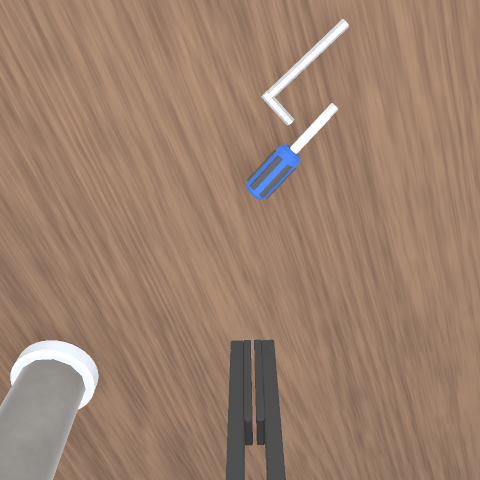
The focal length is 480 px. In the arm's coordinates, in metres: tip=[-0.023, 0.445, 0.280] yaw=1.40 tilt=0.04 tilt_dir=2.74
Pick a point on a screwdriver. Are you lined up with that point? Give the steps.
Screwdriver: pixel (283, 160)
Going straight down, the gripper lands at: (244, 118)
Gap right in the image ≈ 0.034 m
Gap up in the image ≈ -0.032 m
Image right, in the arm's axes = (cos(yaw), sin(yaw)) = (cos(1.40), sin(1.40)) = (0.170, 0.985)
Image up, in the arm's axes = (-sin(yaw), cos(yaw)) = (-0.985, 0.170)
Move = gap right × image right + gap up × image up = 0.034 × (0.170, 0.985) + (-0.032) × (-0.985, 0.170) = (0.037, 0.028) m
New position = tip + move = (-0.023, 0.445) + (0.037, 0.028) = (0.014, 0.473) m
Length of the move = √(0.037² + 0.028²) = 0.046 m
Lined up (within 0.02 m)? 0.046 ≥ 0.02, so no
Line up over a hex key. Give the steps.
Hex key: pixel (299, 69)
Going straight down, the gripper lands at: (244, 118)
Gap right in the image ≈ 0.048 m
Gap up in the image ≈ 0.041 m
Image right, in the arm's axes = (cos(yaw), sin(yaw)) = (cos(1.40), sin(1.40)) = (0.170, 0.985)
Image up, in the arm's axes = (-sin(yaw), cos(yaw)) = (-0.985, 0.170)
Move = gap right × image right + gap up × image up = 0.048 × (0.170, 0.985) + 0.041 × (-0.985, 0.170) = (-0.032, 0.054) m
New position = tip + move = (-0.023, 0.445) + (-0.032, 0.054) = (-0.055, 0.499) m
Length of the move = √((-0.032)² + 0.054²) = 0.063 m
Already lined up (within 0.02 m)? 0.063 ≥ 0.02, so no
